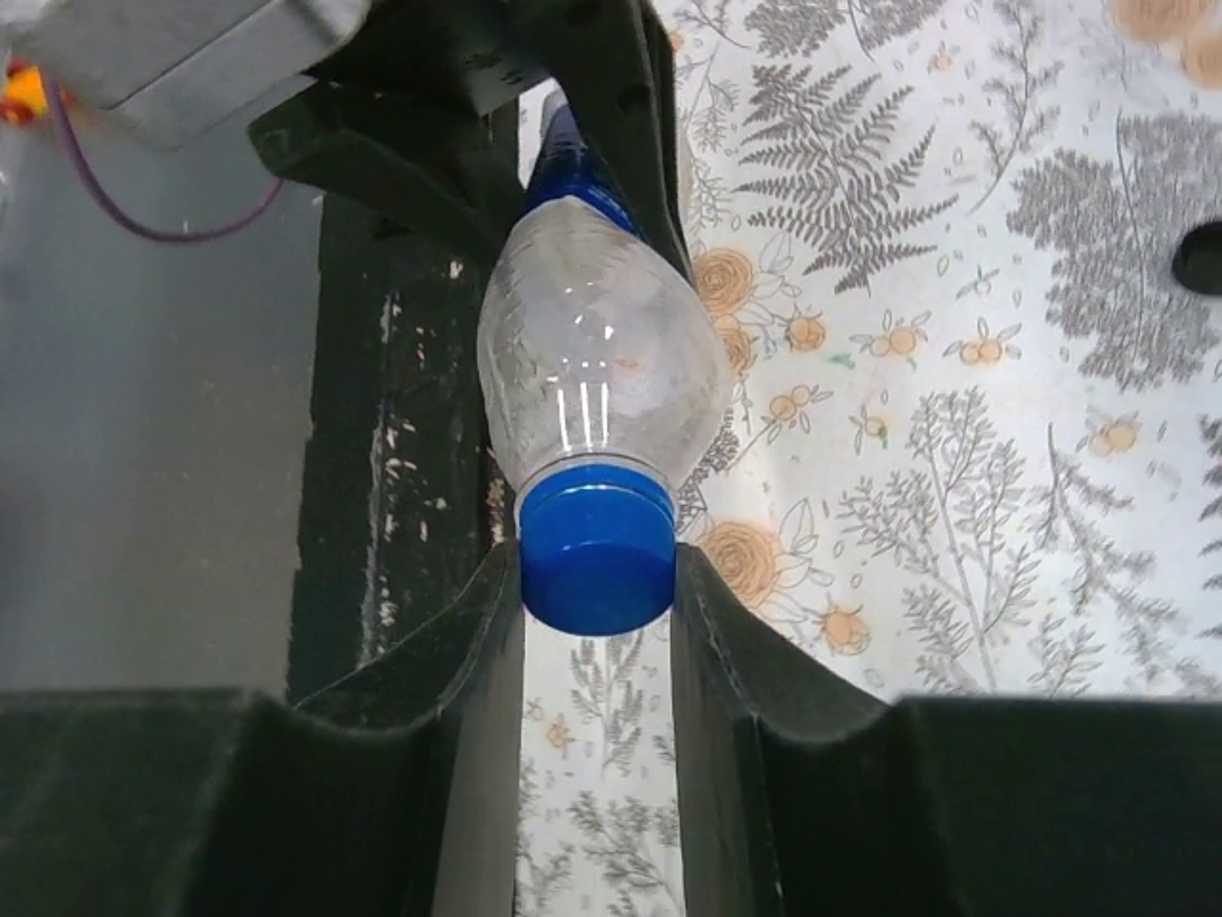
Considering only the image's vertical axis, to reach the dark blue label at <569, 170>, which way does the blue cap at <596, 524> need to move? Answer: Up.
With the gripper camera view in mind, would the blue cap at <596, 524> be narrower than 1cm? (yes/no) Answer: No.
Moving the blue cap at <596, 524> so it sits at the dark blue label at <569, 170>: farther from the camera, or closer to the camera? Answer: Farther.
